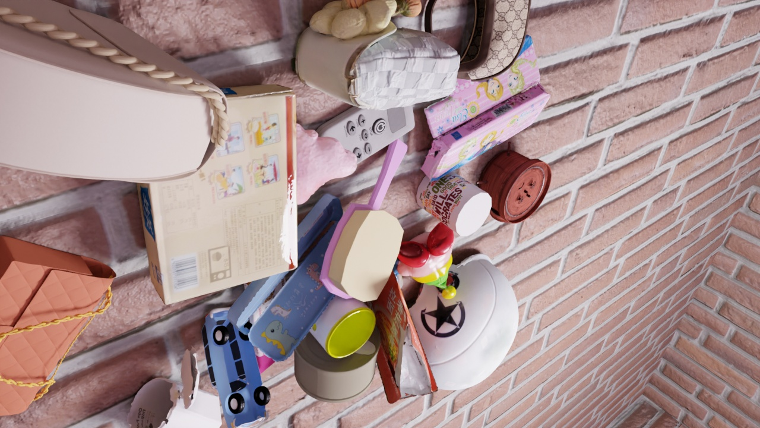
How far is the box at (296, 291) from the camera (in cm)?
70.9
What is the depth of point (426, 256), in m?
0.847
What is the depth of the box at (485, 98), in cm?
80.9
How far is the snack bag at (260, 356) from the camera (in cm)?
75.6
